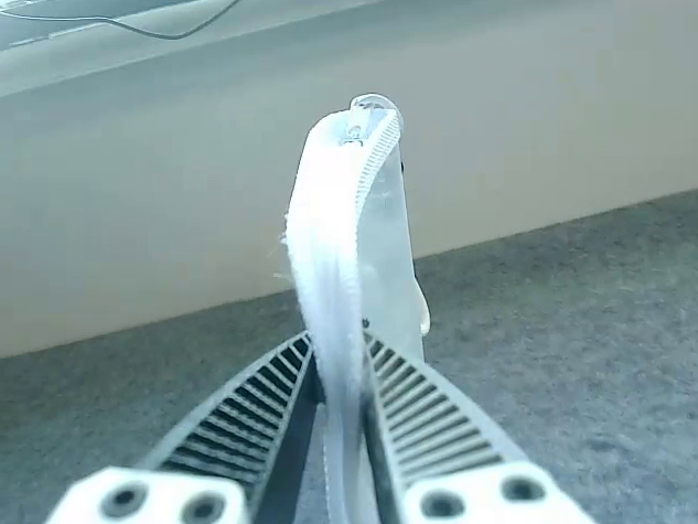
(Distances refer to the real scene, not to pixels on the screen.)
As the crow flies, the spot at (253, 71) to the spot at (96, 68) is 123 mm.
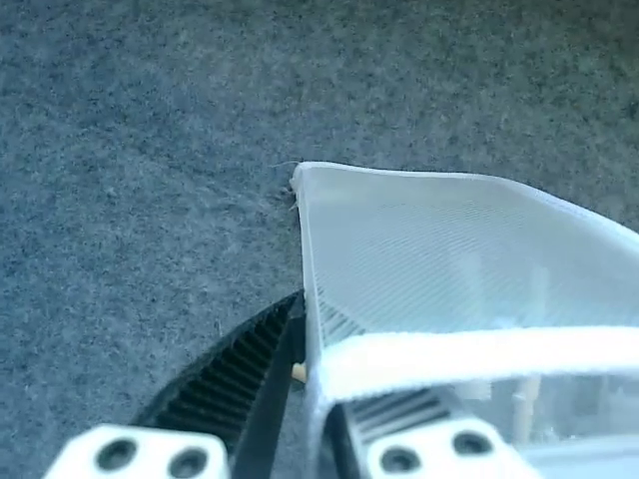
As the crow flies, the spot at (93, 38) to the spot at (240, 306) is 197 mm.
